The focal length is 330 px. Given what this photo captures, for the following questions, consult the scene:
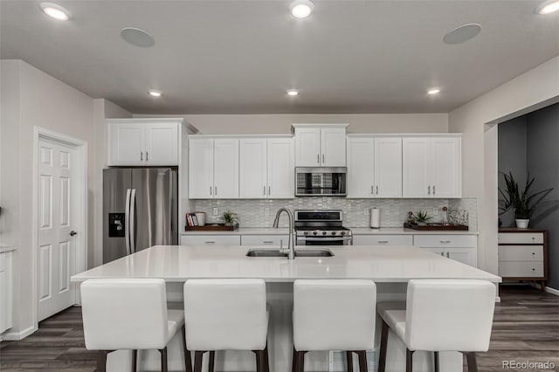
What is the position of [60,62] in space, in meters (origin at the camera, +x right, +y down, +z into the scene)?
(-2.11, -1.19, 3.21)

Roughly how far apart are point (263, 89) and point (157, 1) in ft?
6.30

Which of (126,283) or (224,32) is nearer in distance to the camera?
(126,283)

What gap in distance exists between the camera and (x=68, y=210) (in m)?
4.00

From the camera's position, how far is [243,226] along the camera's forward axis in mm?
5164

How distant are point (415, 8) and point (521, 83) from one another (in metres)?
2.06

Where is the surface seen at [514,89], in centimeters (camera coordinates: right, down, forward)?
(255, -105, 362)

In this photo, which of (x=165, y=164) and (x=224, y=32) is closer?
(x=224, y=32)

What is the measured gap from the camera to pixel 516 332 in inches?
129

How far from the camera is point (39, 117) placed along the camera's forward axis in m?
3.43

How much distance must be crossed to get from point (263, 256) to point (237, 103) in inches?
98.0

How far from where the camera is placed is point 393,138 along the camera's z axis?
191 inches

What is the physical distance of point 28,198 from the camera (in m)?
3.27

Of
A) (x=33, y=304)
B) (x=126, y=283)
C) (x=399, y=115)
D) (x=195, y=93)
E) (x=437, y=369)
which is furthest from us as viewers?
(x=399, y=115)

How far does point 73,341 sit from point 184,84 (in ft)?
9.25

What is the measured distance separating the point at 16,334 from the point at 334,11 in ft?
12.8

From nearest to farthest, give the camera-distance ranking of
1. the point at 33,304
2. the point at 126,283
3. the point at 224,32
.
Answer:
the point at 126,283, the point at 224,32, the point at 33,304

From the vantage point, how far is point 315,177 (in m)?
4.79

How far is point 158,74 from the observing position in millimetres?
3518

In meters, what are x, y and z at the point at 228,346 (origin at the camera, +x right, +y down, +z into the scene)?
(-0.28, 0.88, 1.83)

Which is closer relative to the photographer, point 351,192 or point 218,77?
point 218,77

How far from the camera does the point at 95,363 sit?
2.67 meters

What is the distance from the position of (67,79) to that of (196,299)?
128 inches
